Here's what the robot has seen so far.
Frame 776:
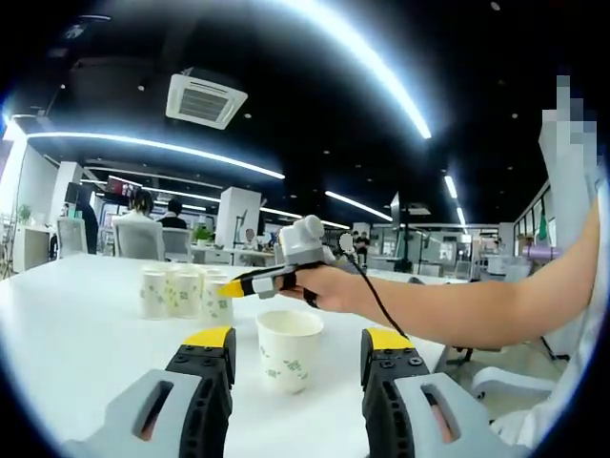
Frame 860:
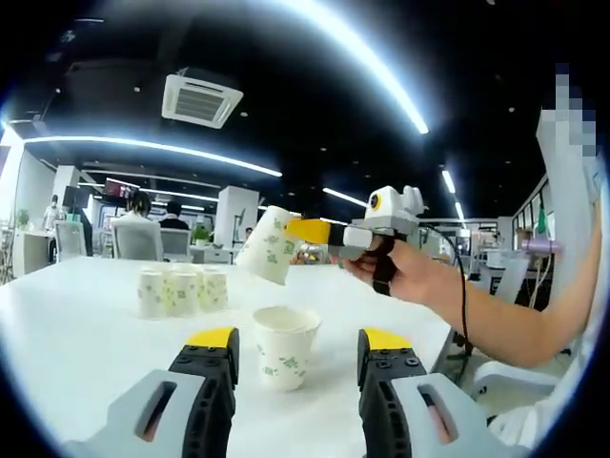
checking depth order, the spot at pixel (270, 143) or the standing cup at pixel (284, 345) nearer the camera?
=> The standing cup at pixel (284, 345)
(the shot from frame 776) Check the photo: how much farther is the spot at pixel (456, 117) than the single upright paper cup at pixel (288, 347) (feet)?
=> 5.3 feet
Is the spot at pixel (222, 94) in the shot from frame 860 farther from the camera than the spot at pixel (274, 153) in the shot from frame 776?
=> No
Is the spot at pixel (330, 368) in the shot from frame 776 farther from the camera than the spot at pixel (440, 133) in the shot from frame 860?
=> No
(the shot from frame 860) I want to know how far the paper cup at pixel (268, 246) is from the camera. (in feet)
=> 0.8 feet
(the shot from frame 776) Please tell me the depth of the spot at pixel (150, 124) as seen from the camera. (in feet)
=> 8.0 feet
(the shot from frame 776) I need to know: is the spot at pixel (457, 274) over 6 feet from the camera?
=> Yes
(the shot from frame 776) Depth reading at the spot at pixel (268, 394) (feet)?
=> 0.6 feet
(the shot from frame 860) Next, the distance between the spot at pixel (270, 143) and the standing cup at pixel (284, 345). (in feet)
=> 12.3 feet
